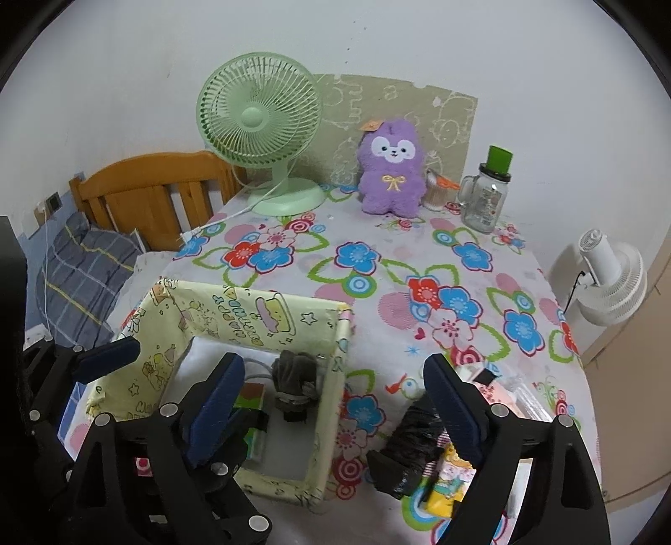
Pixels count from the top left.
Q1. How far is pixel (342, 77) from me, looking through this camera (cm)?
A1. 44 cm

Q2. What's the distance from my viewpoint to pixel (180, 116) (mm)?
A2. 509 mm

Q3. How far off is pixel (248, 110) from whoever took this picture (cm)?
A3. 32 cm

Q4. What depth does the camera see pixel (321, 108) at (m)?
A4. 0.35 m

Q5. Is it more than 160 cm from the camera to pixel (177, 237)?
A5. Nope

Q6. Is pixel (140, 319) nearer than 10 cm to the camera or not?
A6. Nope

